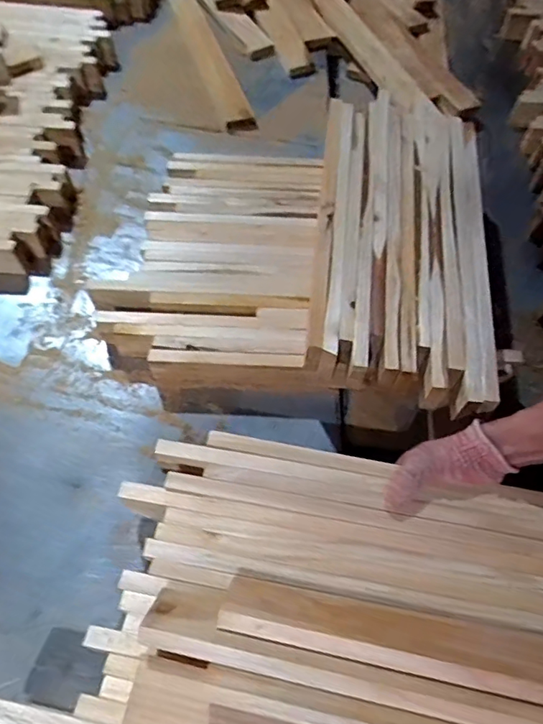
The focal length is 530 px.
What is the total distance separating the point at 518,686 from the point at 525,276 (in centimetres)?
66.6

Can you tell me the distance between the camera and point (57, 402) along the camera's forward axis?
0.72 m

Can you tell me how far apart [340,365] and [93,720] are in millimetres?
453

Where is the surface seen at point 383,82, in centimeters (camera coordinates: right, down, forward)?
(23.2, -57.6, 110.1)

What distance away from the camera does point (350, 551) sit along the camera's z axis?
1.817 feet

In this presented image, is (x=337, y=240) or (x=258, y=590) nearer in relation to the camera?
(x=258, y=590)

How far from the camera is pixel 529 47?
3.712 feet

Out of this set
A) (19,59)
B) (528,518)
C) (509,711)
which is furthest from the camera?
(19,59)

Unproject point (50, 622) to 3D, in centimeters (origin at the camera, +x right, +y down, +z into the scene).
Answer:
(-24.6, 29.0, 59.5)

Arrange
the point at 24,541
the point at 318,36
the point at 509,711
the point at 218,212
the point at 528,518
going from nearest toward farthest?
the point at 509,711, the point at 528,518, the point at 24,541, the point at 218,212, the point at 318,36

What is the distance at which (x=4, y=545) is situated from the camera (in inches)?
24.95

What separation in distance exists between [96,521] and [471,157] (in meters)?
0.77

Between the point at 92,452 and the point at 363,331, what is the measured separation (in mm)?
376

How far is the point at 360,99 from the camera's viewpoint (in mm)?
1145

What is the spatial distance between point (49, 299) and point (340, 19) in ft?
2.95

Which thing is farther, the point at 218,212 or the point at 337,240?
the point at 218,212

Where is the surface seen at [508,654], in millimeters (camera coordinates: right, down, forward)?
(213, 262, 477)

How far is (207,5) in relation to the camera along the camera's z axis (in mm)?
1182

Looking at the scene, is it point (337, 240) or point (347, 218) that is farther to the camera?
point (347, 218)

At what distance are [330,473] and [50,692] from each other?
1.222 ft

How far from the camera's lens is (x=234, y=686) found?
0.45 m

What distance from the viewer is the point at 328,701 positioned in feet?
1.47

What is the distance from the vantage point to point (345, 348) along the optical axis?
0.66m
